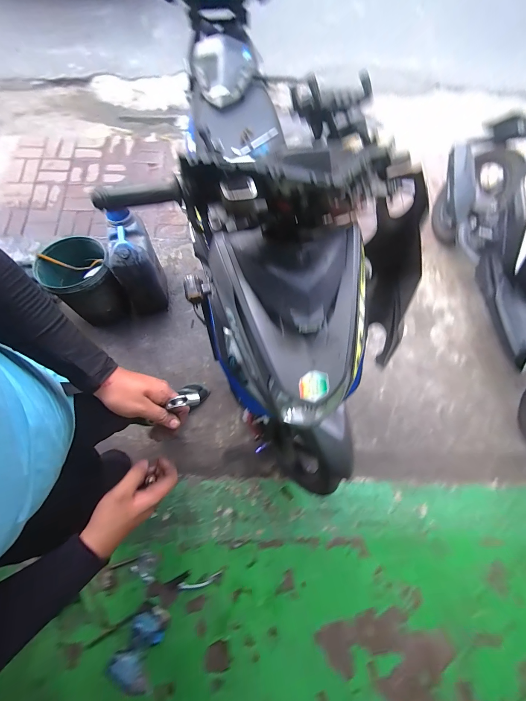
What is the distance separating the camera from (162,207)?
1.761 meters

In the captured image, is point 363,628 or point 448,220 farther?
point 448,220

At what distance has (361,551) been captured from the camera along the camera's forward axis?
1065 millimetres

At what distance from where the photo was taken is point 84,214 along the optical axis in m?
1.821

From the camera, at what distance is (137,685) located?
758mm

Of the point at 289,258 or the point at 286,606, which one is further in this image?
the point at 286,606

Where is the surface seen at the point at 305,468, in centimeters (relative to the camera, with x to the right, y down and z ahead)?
(15.5, 42.9, 101.0)

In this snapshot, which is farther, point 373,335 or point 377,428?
point 373,335

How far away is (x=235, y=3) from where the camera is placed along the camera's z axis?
100.4cm

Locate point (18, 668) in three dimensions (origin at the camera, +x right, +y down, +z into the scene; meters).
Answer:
(-0.836, 1.091, 0.951)

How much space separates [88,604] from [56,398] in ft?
3.572

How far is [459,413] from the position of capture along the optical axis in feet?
4.230

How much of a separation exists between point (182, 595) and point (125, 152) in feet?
8.626

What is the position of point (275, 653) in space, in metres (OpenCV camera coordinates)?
(0.043, 1.067, 0.976)

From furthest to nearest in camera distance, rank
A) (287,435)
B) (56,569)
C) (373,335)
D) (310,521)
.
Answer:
(373,335) > (310,521) > (287,435) > (56,569)

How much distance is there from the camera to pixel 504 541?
108.9 centimetres

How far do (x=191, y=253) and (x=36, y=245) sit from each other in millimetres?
984

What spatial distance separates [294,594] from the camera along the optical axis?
3.375 ft

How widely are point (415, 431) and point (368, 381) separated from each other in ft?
0.951

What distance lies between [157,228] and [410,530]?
6.713 ft

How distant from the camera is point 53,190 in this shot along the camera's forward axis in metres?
1.851

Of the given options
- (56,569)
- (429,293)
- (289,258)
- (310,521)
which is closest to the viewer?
(56,569)

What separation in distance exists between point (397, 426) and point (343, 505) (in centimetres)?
42.0
